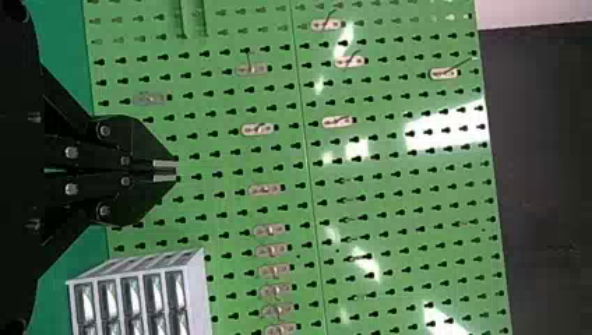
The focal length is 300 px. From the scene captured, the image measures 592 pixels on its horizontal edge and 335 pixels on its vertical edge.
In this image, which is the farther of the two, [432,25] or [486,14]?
[486,14]

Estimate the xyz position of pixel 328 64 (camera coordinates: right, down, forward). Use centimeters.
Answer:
(8.8, -27.1, 77.9)

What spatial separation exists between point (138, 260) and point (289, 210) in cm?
35.9

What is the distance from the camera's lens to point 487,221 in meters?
0.797

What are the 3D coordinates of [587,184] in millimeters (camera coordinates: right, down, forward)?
(867, 46, 886)

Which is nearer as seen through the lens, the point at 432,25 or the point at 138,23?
the point at 138,23

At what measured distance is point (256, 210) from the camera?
0.737 m

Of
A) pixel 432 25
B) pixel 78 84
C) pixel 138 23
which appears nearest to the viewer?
pixel 78 84

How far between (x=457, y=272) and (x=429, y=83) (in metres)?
0.501

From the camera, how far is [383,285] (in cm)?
76.3

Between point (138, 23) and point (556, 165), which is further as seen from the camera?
point (556, 165)

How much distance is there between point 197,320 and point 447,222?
64.3 cm

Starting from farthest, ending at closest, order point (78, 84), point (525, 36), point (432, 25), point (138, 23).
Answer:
1. point (525, 36)
2. point (432, 25)
3. point (138, 23)
4. point (78, 84)

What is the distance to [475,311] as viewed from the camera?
78.4 centimetres

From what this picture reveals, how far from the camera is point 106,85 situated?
0.714 m

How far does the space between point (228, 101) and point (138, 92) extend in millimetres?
213

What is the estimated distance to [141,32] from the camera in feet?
2.378

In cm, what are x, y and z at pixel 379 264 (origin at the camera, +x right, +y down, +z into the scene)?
(21.4, 24.1, 76.3)

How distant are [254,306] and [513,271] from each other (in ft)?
2.444

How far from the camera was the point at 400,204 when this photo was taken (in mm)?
770

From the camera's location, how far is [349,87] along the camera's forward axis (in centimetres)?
76.5

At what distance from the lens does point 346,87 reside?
2.508ft

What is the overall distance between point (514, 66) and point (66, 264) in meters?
1.207
